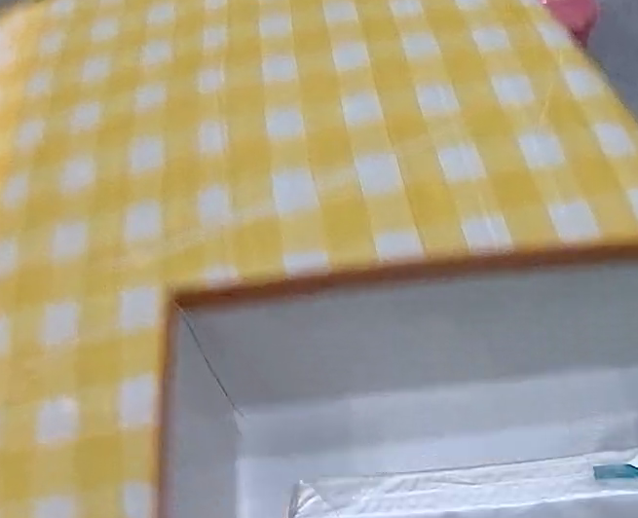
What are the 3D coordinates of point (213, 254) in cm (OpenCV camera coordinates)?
(-6.5, -0.4, 44.9)

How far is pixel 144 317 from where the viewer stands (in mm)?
430

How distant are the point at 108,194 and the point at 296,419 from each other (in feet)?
0.743

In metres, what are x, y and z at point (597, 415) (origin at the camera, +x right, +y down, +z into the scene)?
(0.141, 0.079, 0.346)

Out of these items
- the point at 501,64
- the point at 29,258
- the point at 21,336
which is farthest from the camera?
the point at 501,64

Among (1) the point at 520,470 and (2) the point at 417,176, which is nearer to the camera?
(1) the point at 520,470

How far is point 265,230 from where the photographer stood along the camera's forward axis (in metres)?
0.454

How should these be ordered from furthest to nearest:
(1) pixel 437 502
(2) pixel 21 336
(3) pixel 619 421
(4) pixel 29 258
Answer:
1. (4) pixel 29 258
2. (2) pixel 21 336
3. (3) pixel 619 421
4. (1) pixel 437 502

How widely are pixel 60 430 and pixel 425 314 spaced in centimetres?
22.5

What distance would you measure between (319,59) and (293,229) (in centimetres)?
16.6

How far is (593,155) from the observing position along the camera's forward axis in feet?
1.479

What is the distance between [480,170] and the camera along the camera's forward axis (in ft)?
1.494

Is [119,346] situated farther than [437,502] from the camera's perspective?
Yes

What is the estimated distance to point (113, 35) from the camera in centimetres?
62.0

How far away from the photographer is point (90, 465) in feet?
1.238

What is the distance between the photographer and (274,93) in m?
0.530

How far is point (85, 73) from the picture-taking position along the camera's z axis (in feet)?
1.940

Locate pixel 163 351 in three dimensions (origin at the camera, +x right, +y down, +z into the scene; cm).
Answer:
(-6.2, 3.5, 28.0)

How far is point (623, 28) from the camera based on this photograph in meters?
1.147

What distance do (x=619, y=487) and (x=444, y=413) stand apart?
0.261m

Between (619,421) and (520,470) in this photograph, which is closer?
(520,470)

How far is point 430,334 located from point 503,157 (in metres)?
0.182

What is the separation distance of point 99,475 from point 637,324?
0.952 ft
